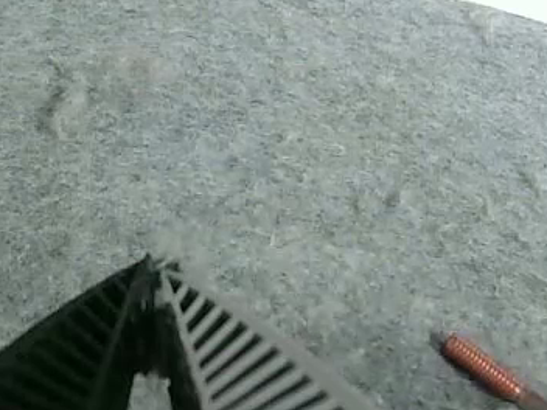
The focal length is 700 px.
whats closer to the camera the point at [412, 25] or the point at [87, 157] the point at [87, 157]
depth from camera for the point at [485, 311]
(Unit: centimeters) 27.2 cm
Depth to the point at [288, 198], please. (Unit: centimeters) 28.1 cm
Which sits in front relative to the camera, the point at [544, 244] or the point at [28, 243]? the point at [28, 243]
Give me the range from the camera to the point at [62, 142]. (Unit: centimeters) 26.6 cm
